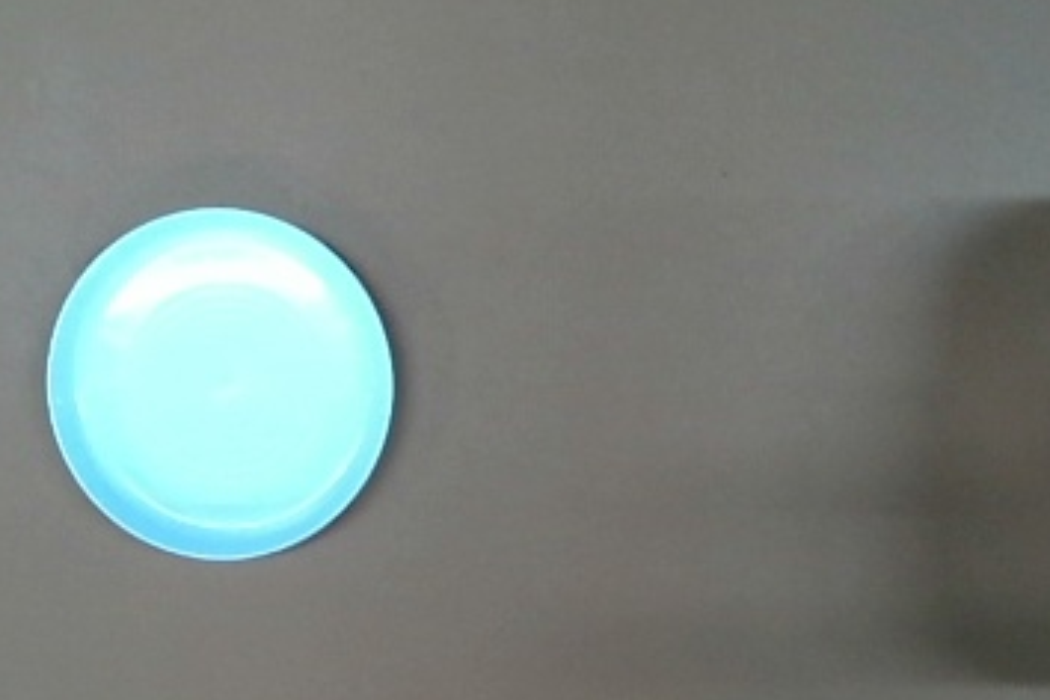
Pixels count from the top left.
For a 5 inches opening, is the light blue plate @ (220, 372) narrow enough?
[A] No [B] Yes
[A]
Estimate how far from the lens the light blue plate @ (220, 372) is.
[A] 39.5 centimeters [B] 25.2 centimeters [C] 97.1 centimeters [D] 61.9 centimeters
[D]
